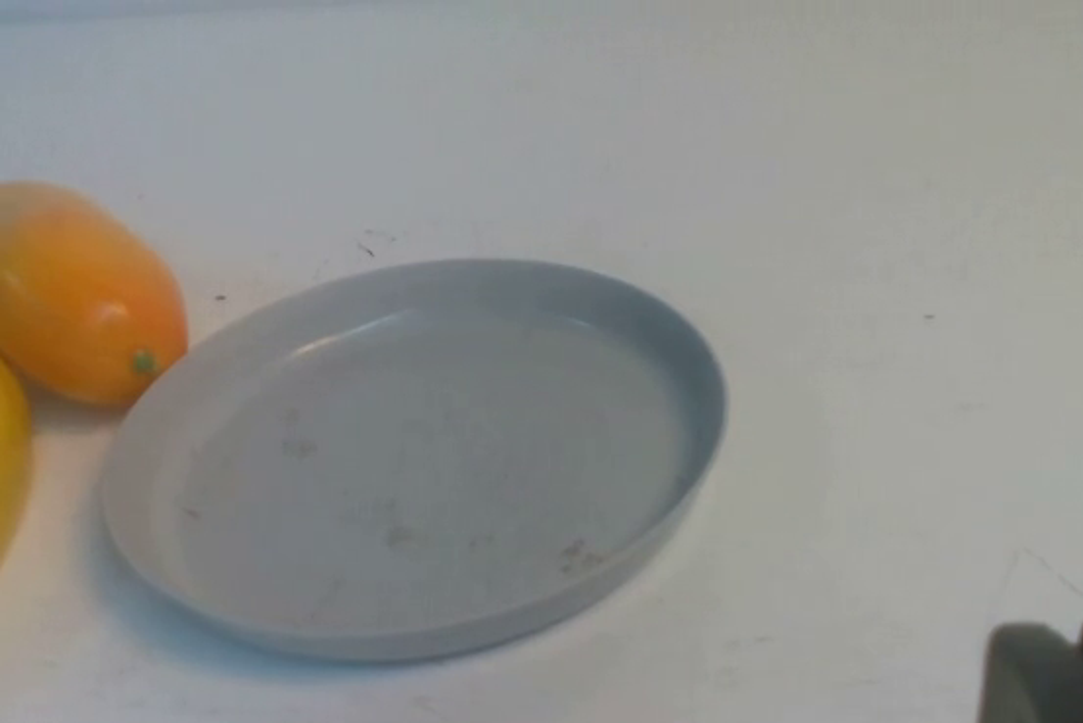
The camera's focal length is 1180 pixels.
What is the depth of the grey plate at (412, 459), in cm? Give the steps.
Real size: about 19.3 cm
Opposite edges: (106, 525), (726, 401)
Size in the image = sqrt((726 - 106)^2 + (525 - 401)^2) = 632 px
Depth = focal length * real size / size in the image = 1180 * 19.3 / 632 = 36.0 cm
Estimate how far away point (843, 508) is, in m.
0.36
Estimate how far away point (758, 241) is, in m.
0.48
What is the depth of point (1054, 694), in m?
0.10
